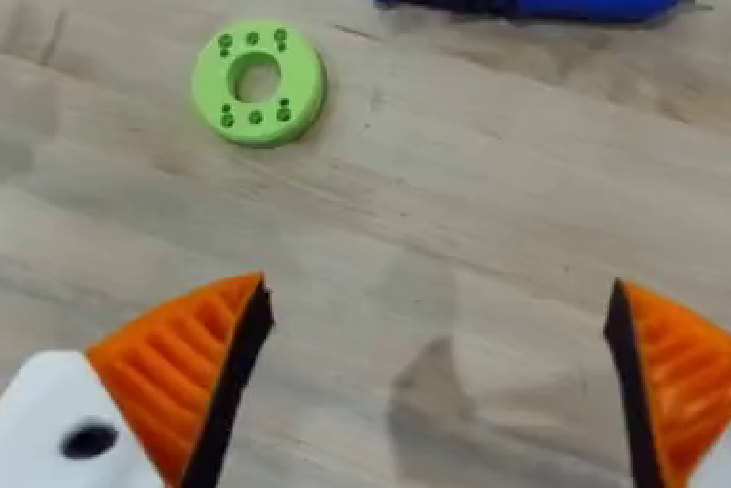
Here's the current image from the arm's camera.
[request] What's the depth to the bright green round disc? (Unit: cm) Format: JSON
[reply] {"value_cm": 46.7}
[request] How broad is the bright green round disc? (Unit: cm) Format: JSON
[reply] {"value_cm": 9.1}
